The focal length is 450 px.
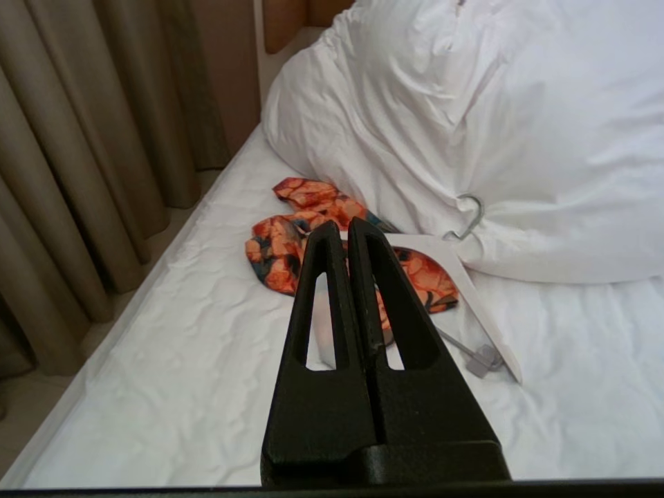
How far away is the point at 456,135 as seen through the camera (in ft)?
2.568

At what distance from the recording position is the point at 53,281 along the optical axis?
1.302 m

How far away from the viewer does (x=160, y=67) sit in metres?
1.633

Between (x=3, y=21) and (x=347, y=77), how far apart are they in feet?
2.720

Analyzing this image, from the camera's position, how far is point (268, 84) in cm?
134.1

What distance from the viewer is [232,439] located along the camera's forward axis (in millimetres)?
621

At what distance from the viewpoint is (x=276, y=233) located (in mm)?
842

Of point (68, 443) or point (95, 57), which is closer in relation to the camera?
point (68, 443)

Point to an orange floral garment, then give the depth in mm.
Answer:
(283, 249), 828 mm

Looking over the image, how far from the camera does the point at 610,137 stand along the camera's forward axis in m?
0.718

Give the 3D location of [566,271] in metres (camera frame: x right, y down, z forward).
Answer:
(0.400, 0.038, 0.790)

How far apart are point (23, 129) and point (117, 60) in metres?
0.558

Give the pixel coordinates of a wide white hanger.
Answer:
(470,290)

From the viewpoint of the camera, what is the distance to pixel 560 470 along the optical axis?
59.0cm

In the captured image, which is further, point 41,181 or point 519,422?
point 41,181

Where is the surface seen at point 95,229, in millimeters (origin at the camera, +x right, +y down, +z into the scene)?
(-783, -63, 1426)

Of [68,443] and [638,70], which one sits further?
[638,70]

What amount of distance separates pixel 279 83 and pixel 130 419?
2.737 feet

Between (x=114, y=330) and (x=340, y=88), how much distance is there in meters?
0.666
